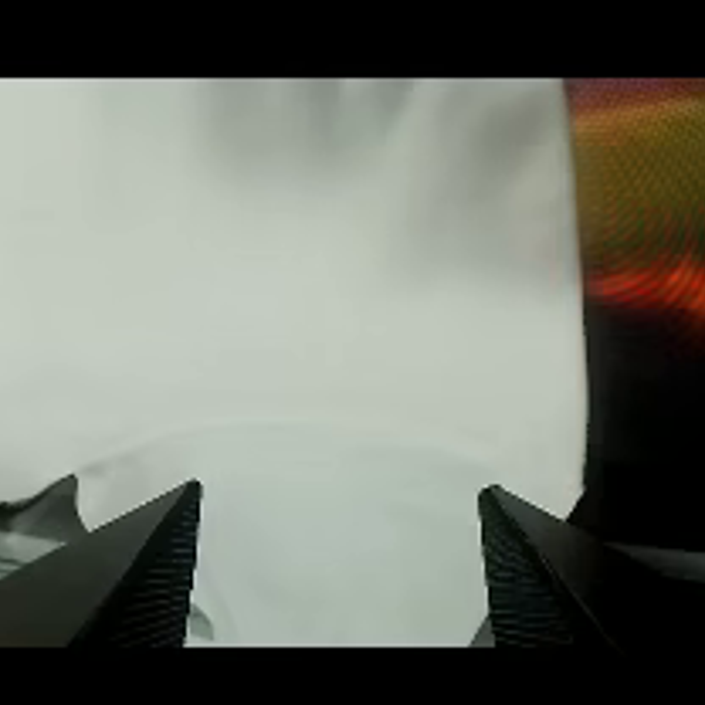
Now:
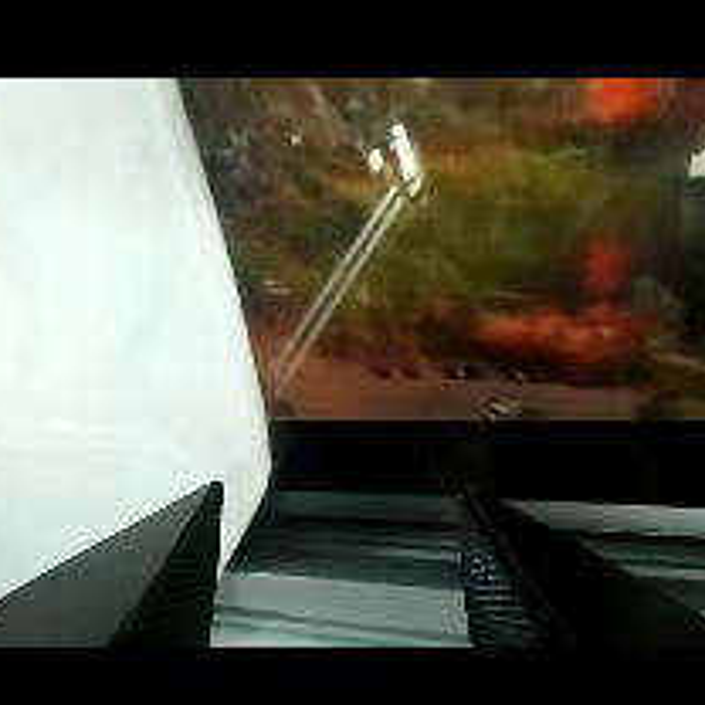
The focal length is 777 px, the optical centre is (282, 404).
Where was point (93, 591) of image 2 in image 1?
on the gripper
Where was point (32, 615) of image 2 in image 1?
on the gripper
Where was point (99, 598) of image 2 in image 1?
on the gripper
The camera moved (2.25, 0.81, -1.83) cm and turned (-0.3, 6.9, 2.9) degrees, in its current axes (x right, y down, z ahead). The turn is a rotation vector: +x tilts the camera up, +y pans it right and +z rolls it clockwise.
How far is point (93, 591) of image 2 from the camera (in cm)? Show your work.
Same point in image 1: it moves with the camera, so can't triangulate
Depth by eye ≈ 12.5 cm
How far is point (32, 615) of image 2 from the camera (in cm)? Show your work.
Same point in image 1: it moves with the camera, so can't triangulate
Depth by eye ≈ 11.2 cm
